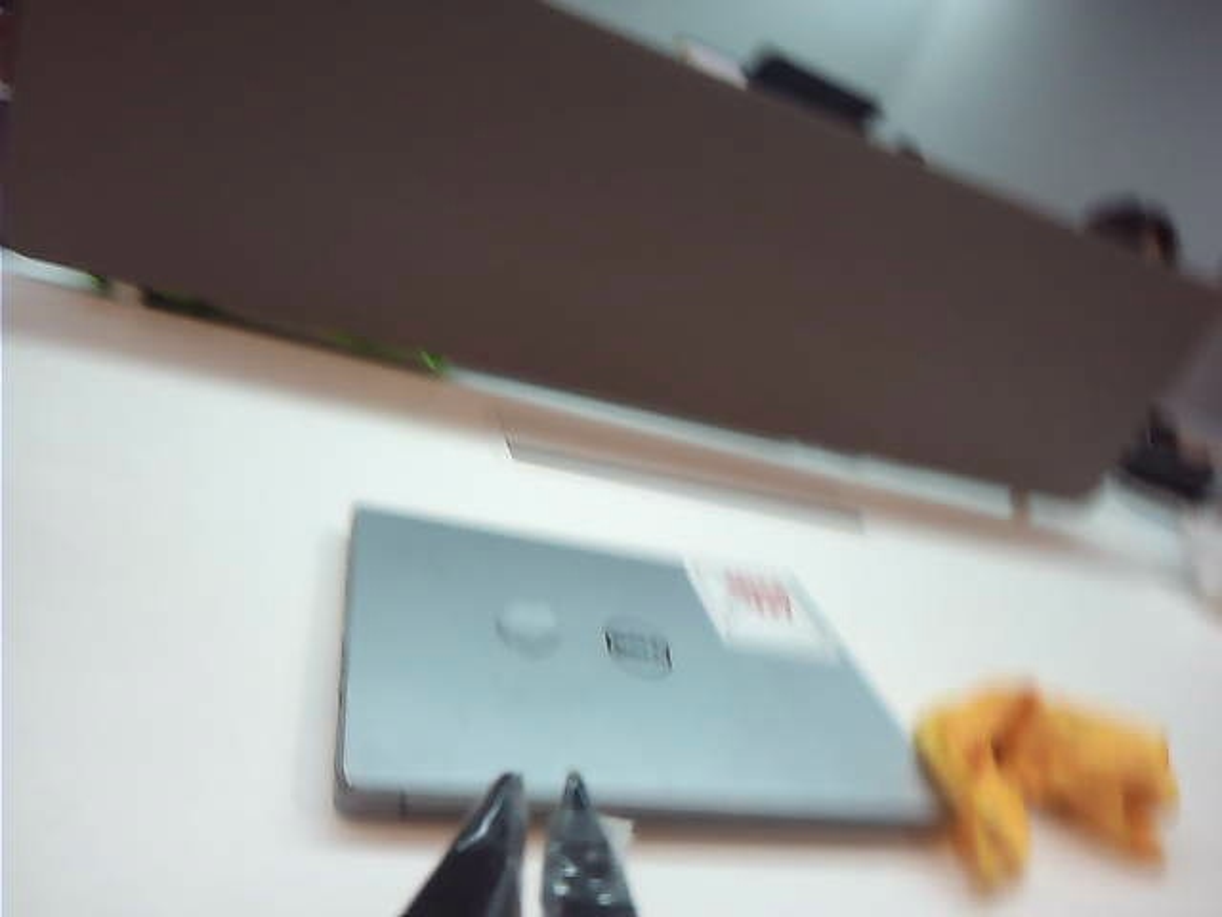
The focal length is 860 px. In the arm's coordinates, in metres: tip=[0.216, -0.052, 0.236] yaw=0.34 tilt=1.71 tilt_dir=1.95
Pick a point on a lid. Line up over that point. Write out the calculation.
Lid: pixel (613, 669)
Where the gripper would land: below the picture
Gap right in the picture ≈ 0.059 m
Gap up in the picture ≈ 0.323 m
Picture right, in the arm's axes = (cos(yaw), sin(yaw)) = (cos(0.34), sin(0.34)) = (0.943, 0.333)
Picture up, in the arm's axes = (-sin(yaw), cos(yaw)) = (-0.333, 0.943)
Move = gap right × picture right + gap up × picture up = 0.059 × (0.943, 0.333) + 0.323 × (-0.333, 0.943) = (-0.052, 0.324) m
Target = tip + move = (0.216, -0.052) + (-0.052, 0.324) = (0.164, 0.272) m
Distance to move = √((-0.052)² + 0.324²) = 0.328 m
Lined up to begin with (within 0.02 m)? 0.328 ≥ 0.02, so no
